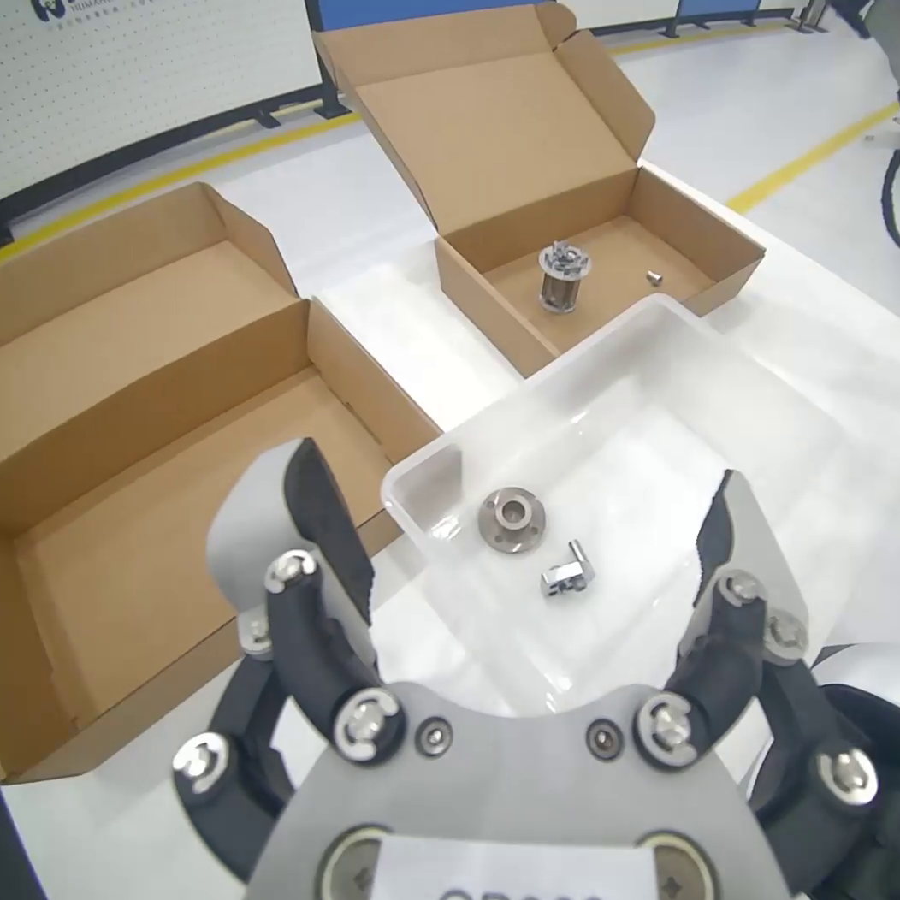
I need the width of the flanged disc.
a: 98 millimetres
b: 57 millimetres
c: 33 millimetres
b
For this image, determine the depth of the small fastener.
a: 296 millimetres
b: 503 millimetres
b
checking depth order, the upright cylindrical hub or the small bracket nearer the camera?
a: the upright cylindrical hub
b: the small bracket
b
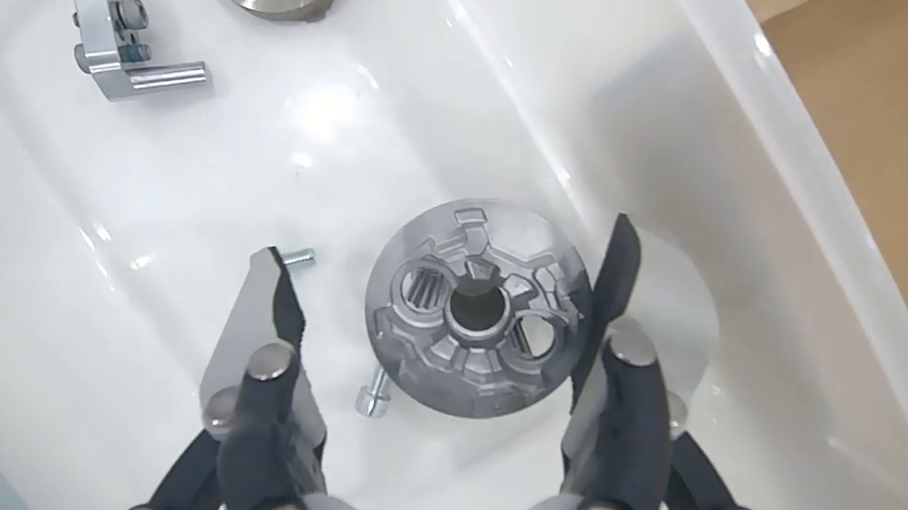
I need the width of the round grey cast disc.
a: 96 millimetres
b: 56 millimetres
b
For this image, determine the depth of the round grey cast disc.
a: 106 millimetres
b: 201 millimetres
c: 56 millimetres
a
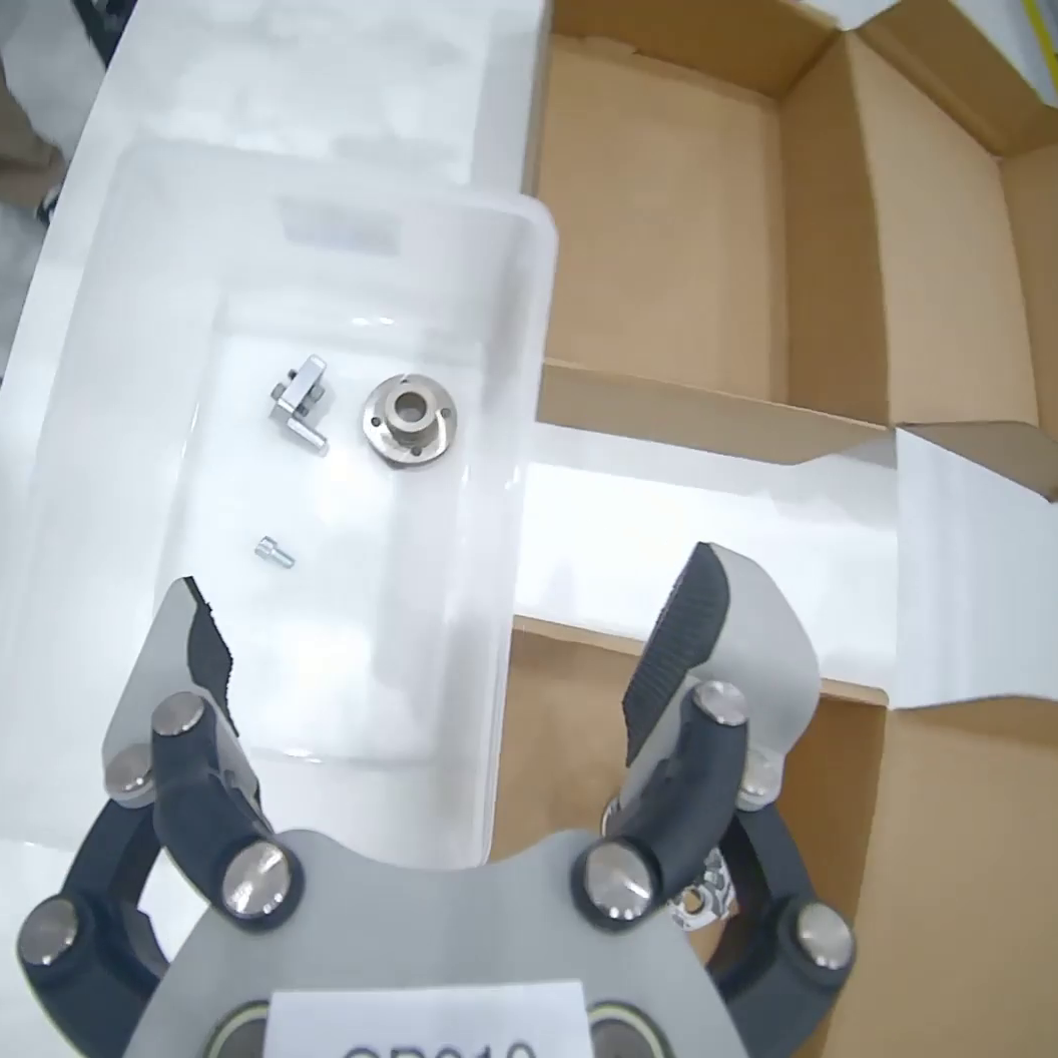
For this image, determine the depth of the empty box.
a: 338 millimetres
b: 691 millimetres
a
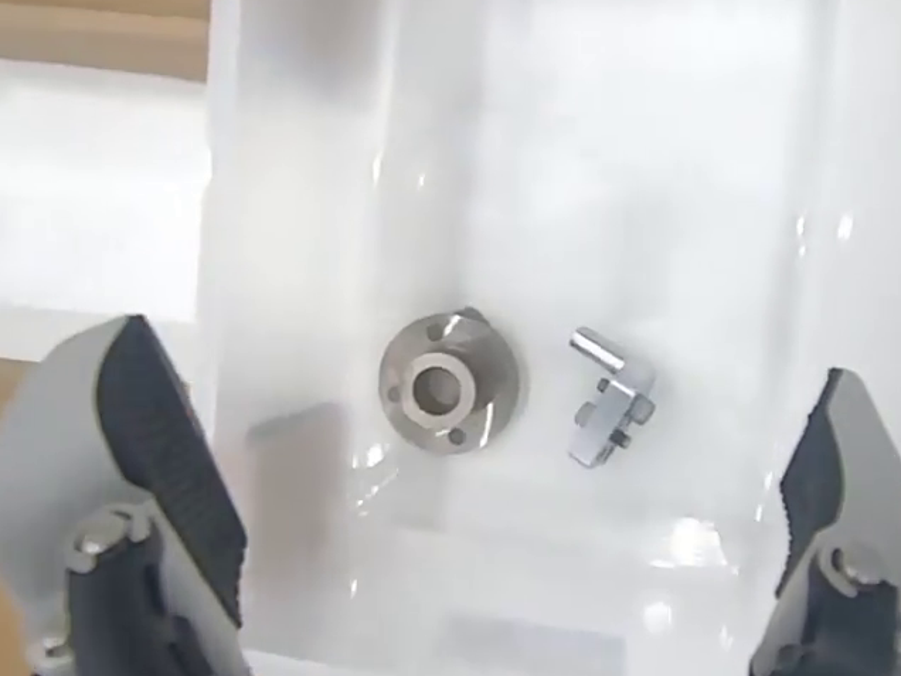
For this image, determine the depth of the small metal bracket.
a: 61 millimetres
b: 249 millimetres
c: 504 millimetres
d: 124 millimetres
b
